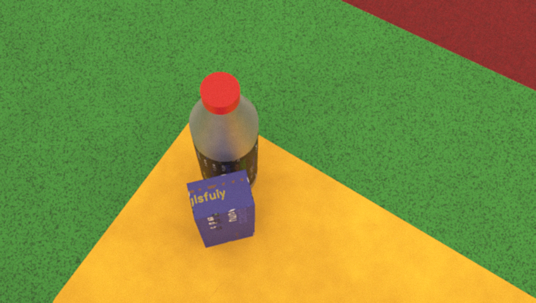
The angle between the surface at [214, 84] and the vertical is 90 degrees.
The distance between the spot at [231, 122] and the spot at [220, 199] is 0.07 meters.
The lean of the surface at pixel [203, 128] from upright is 24 degrees.
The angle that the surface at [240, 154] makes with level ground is 90 degrees.
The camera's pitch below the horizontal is 68 degrees.
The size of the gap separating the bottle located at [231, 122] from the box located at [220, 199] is 0.01 meters.
